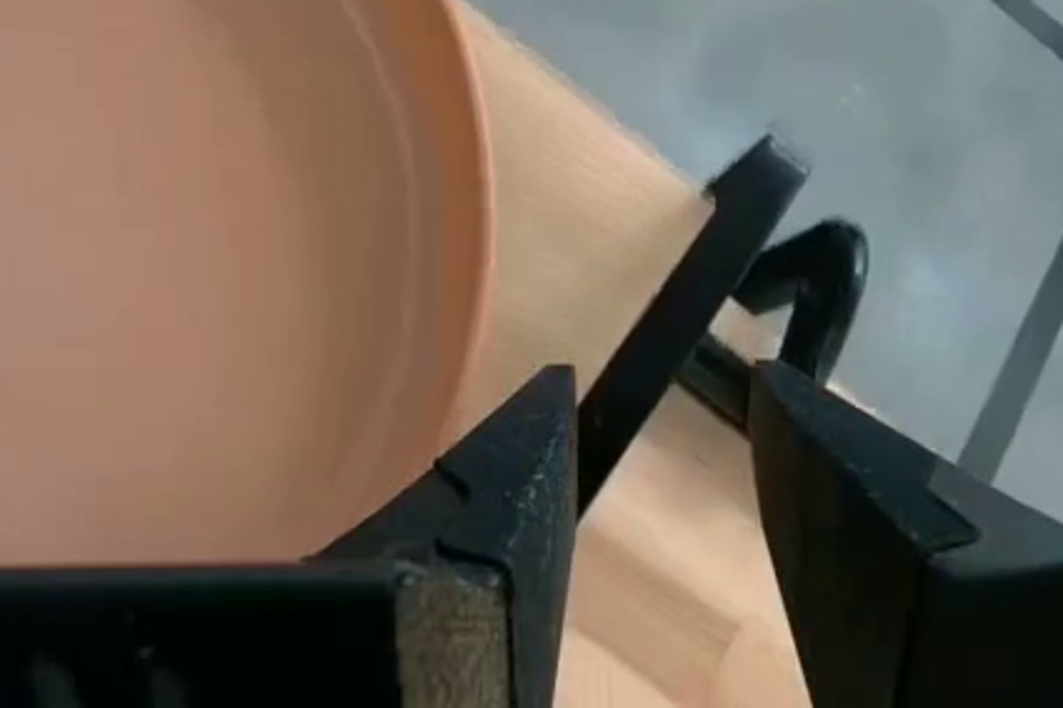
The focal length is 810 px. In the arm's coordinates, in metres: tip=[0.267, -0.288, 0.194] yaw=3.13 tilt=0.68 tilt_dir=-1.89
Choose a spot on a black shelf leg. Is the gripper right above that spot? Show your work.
Black shelf leg: at (689, 296)
Going straight down, the gripper lands at: (610, 418)
Gap right in the picture ≈ 0.014 m
Gap up in the picture ≈ 0.022 m
Picture right, in the arm's axes = (cos(yaw), sin(yaw)) = (cos(3.13), sin(3.13)) = (-1.000, 0.012)
Picture up, in the arm's axes = (-sin(yaw), cos(yaw)) = (-0.012, -1.000)
Move = gap right × picture right + gap up × picture up = 0.014 × (-1.000, 0.012) + 0.022 × (-0.012, -1.000) = (-0.014, -0.022) m
Goal = tip + move = (0.267, -0.288) + (-0.014, -0.022) = (0.253, -0.310) m
Distance to move = √((-0.014)² + (-0.022)²) = 0.026 m
Lined up (within 0.02 m)? 0.026 ≥ 0.02, so no
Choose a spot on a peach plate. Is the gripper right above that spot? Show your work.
Peach plate: at (76, 208)
Going straight down, the gripper lands at: (610, 418)
Gap right in the picture ≈ -0.095 m
Gap up in the picture ≈ 0.036 m
Picture right, in the arm's axes = (cos(yaw), sin(yaw)) = (cos(3.13), sin(3.13)) = (-1.000, 0.012)
Picture up, in the arm's axes = (-sin(yaw), cos(yaw)) = (-0.012, -1.000)
Move = gap right × picture right + gap up × picture up = -0.095 × (-1.000, 0.012) + 0.036 × (-0.012, -1.000) = (0.095, -0.037) m
Goal = tip + move = (0.267, -0.288) + (0.095, -0.037) = (0.362, -0.325) m
Distance to move = √(0.095² + (-0.037)²) = 0.102 m
Lined up (within 0.02 m)? 0.102 ≥ 0.02, so no
